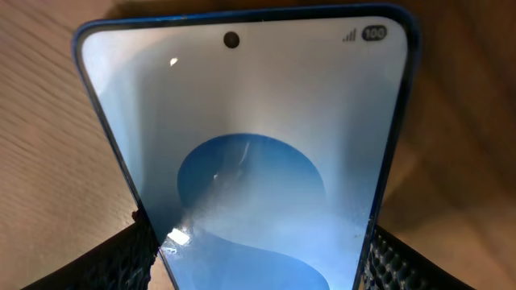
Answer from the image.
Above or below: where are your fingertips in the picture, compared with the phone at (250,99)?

The fingertips appear below the phone at (250,99) in the picture.

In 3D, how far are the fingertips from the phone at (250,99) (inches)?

2.2 in in a straight line.

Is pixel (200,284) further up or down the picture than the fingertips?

In the picture, pixel (200,284) appears further down.

